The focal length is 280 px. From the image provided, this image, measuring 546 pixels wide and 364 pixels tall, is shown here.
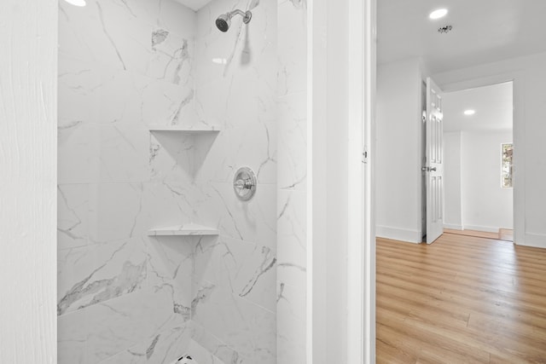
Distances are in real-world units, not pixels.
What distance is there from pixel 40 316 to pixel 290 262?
85 cm

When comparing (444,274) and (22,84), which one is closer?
(22,84)

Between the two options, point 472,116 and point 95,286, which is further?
point 472,116

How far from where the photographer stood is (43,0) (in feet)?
0.95

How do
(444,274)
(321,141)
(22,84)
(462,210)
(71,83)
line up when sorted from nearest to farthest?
(22,84), (321,141), (71,83), (444,274), (462,210)

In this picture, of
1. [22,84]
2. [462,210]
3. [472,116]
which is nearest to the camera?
[22,84]

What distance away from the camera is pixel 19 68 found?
27 cm

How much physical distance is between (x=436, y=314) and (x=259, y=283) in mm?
1311

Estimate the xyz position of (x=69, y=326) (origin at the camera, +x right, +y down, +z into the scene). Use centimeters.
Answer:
(-98, 70, 137)

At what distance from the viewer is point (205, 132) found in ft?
5.72

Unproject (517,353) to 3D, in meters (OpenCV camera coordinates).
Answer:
(1.30, 0.91, 1.50)

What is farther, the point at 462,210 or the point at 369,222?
the point at 462,210

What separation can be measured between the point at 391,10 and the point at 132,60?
7.89ft

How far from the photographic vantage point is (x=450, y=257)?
10.7ft

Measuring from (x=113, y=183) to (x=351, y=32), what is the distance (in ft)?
4.53

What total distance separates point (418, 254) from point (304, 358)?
280 centimetres

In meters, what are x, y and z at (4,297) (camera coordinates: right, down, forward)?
(-0.24, 0.10, 0.25)

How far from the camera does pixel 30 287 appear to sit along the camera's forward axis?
273mm

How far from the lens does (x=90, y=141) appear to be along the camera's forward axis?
4.75ft

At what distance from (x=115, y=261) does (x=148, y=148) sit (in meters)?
0.66

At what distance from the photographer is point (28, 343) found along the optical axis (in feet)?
0.88

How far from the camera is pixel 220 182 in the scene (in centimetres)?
168

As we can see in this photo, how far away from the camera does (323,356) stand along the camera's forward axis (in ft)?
3.29
